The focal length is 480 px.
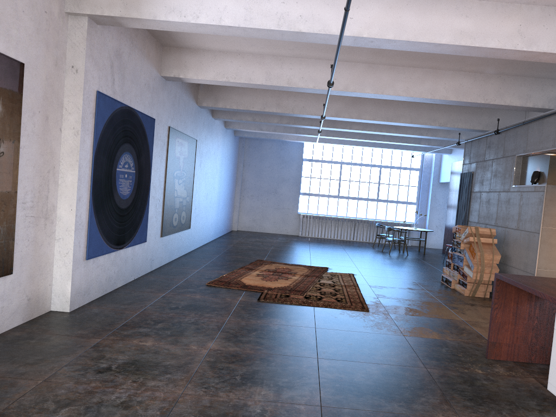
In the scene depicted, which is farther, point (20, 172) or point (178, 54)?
point (178, 54)

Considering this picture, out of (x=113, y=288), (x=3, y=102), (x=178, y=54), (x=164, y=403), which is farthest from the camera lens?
(x=178, y=54)

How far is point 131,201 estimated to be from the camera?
292 inches

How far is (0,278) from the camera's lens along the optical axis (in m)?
4.71

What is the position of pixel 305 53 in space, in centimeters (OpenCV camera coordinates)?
(12, -275, 798)

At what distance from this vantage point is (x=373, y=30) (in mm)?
5418

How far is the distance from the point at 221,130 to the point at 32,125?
9620mm

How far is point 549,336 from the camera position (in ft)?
17.5

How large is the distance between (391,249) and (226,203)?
5.87m

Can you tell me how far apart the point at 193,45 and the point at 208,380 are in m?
5.95

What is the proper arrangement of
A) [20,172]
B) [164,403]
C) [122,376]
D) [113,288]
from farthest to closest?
[113,288] → [20,172] → [122,376] → [164,403]

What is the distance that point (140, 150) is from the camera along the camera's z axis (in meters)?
7.63

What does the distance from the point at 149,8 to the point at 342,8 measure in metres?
2.18

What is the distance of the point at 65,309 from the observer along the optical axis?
18.8 feet

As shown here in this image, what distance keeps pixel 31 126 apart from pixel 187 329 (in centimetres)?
273

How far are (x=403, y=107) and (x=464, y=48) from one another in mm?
5646

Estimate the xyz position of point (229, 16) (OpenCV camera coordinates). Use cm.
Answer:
(-78, -229, 543)

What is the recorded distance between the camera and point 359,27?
5.42 metres

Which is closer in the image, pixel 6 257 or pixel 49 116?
pixel 6 257

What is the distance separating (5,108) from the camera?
4.55 metres

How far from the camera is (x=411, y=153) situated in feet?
60.9

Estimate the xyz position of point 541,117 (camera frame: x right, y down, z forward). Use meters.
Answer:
(4.05, -1.71, 8.04)

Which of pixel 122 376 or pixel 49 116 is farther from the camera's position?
pixel 49 116
